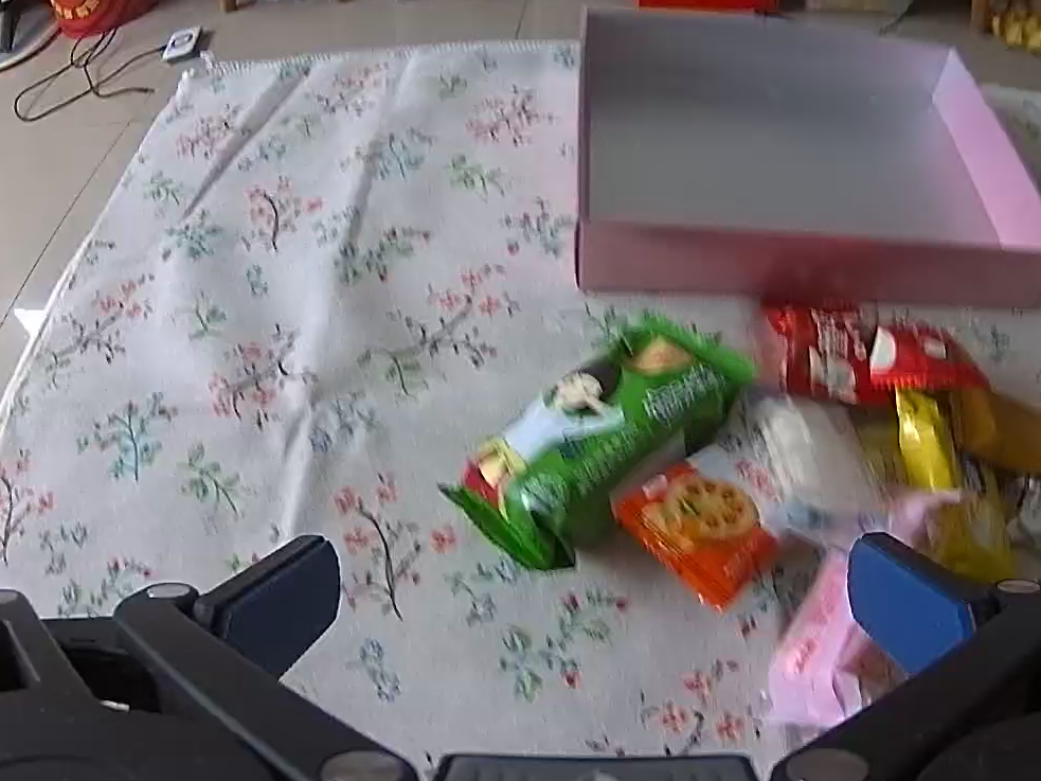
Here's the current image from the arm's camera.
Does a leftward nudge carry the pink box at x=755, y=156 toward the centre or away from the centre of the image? toward the centre
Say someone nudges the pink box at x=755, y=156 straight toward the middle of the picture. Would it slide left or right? left
